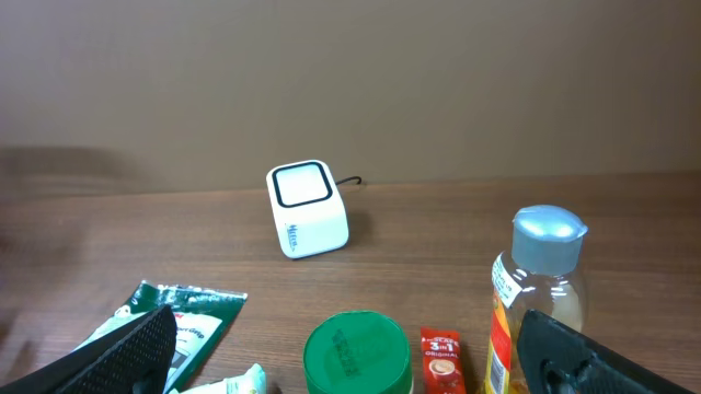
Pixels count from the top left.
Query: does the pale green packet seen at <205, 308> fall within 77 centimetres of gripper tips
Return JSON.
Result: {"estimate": true}
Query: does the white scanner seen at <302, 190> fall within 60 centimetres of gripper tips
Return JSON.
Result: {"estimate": true}
